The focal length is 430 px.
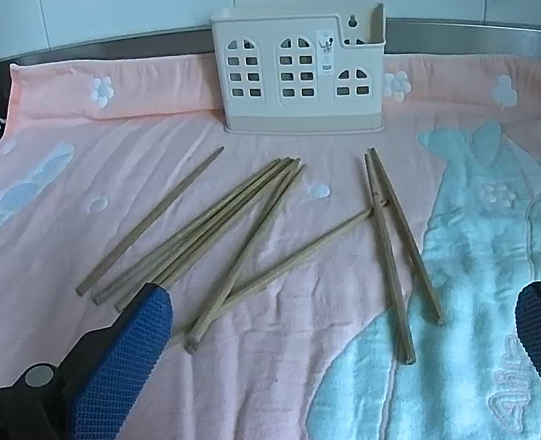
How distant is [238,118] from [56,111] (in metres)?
0.321

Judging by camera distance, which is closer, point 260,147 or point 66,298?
point 66,298

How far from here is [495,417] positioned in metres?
0.201

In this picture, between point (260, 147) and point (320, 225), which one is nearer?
point (320, 225)

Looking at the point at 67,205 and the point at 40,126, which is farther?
the point at 40,126

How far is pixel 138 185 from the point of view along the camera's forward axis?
0.441m

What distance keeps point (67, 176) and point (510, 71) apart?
1.877 ft

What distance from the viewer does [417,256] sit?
0.305 metres

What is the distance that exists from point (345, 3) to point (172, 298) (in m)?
0.375

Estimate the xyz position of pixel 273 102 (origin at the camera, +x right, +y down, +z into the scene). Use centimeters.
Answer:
(0.2, -13.4, 47.4)

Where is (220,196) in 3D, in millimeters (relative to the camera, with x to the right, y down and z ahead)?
(-49, -22, 409)

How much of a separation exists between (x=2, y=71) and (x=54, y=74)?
15.5cm

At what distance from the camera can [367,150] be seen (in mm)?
448

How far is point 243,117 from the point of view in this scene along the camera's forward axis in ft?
1.630

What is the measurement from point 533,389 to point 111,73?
610mm

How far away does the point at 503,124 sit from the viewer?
1.518 ft

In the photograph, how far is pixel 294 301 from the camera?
298 mm

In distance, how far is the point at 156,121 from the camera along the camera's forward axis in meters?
0.560

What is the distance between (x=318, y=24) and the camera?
1.329ft

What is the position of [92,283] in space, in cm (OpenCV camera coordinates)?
(-14.9, 5.6, 33.1)

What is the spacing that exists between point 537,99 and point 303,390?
462 mm

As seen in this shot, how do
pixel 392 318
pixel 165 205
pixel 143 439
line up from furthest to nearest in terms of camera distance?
pixel 165 205
pixel 392 318
pixel 143 439

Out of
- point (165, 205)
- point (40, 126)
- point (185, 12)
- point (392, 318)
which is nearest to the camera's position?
point (392, 318)
